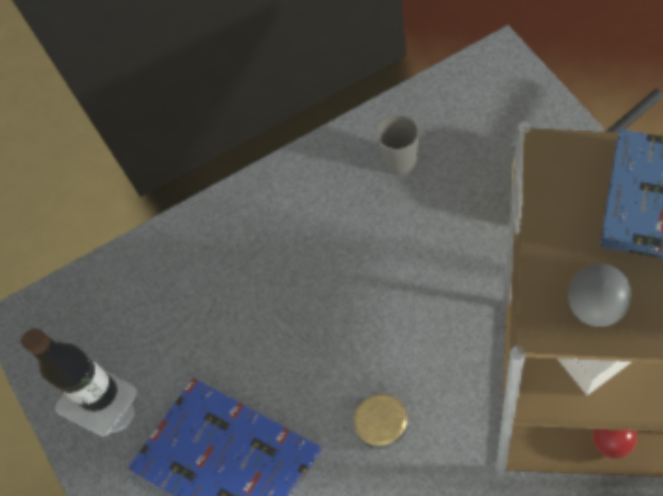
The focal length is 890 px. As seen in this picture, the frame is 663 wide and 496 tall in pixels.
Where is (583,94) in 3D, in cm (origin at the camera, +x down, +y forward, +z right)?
(-46.8, 259.3, 75.9)

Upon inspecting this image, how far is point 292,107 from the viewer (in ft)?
8.683

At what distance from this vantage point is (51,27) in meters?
2.022

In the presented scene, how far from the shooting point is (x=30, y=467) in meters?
2.311

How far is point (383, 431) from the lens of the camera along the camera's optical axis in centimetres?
143.3

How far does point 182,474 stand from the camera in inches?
58.06

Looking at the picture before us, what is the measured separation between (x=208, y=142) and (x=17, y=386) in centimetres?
112.7

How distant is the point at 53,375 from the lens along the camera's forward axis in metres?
1.332

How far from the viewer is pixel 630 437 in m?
1.332

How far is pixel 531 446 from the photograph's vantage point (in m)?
1.409

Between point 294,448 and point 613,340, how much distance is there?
689 mm

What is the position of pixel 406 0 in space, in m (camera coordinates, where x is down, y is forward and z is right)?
(-0.791, 2.838, 0.243)

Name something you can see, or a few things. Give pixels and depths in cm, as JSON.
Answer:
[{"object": "bottle", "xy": [71, 372], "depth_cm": 133.8}, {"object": "ball", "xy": [600, 295], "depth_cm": 87.6}]
